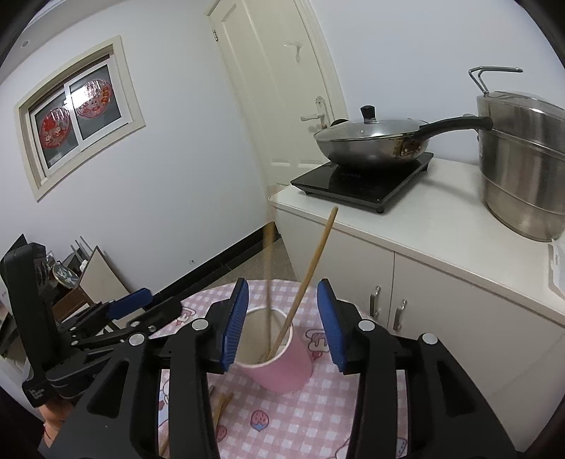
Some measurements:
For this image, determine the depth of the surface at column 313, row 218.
I'd estimate 49.1 cm.

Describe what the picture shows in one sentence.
A black gripper reaches over a checked tablecloth holding a pink and white cup with wooden sticks in it, beside a white counter with a lidded pan and a metal steamer pot.

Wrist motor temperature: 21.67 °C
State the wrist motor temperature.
21.67 °C

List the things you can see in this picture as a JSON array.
["lidded pan", "black cooktop", "metal steamer pot", "white counter", "cabinet doors with metal handles", "pink and white cup", "wooden sticks", "checked tablecloth", "white door", "window with red round decorations", "black gripper"]

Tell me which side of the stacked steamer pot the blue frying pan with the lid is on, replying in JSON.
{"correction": "The lidded frying pan is dark grey or black, not blue.", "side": "left"}

